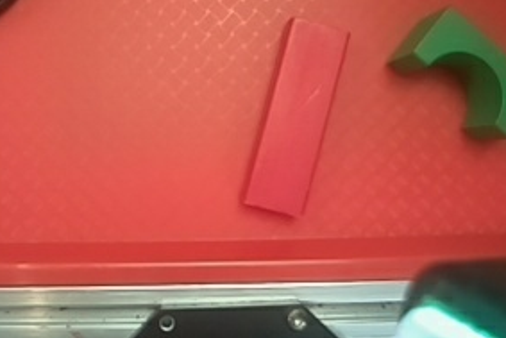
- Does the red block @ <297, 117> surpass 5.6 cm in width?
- Nope.
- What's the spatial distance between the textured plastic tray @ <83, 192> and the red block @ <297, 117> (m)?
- 0.108 m.
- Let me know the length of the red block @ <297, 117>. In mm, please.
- 89 mm.
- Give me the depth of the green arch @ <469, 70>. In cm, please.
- 28.0 cm.
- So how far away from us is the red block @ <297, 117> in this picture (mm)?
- 273 mm.
